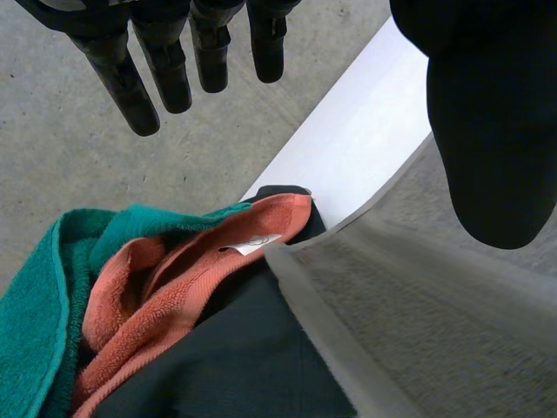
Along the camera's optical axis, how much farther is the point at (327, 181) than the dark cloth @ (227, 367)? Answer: approximately 218 millimeters
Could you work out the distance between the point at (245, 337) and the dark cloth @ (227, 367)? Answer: approximately 19 millimeters
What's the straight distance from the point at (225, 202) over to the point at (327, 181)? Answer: approximately 271 millimeters
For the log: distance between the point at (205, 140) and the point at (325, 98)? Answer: approximately 232 millimeters
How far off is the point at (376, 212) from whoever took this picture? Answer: approximately 291 millimeters
